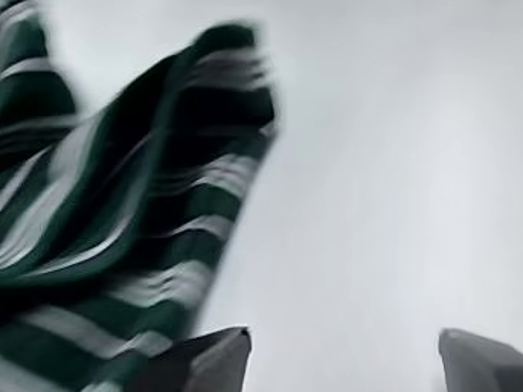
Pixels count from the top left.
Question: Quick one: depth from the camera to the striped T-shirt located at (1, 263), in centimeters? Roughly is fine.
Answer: 14 cm

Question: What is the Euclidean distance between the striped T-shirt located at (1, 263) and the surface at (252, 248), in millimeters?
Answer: 71 mm

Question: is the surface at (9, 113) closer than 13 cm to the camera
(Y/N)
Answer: N

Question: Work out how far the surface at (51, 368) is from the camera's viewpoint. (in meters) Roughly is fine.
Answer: 0.12 m

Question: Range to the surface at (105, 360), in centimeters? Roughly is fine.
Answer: 12 cm

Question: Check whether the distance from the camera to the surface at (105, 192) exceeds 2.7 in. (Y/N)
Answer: Y

